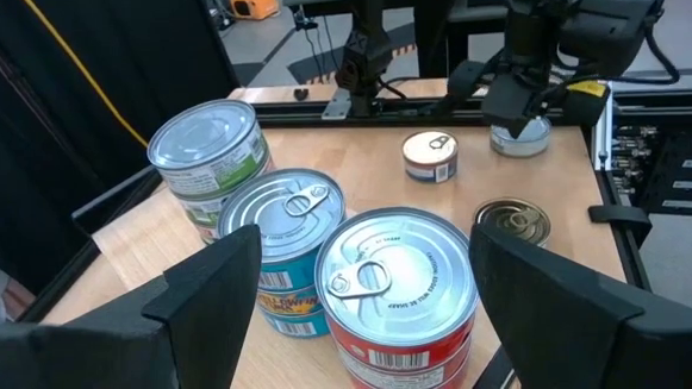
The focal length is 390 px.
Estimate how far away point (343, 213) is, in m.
0.25
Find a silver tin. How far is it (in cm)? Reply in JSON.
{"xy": [394, 271], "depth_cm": 20.5}
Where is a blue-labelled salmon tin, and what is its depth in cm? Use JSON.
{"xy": [291, 200], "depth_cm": 26.5}
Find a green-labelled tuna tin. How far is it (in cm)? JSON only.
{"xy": [209, 150], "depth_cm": 27.2}
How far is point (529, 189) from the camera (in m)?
0.55
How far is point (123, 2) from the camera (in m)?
1.61
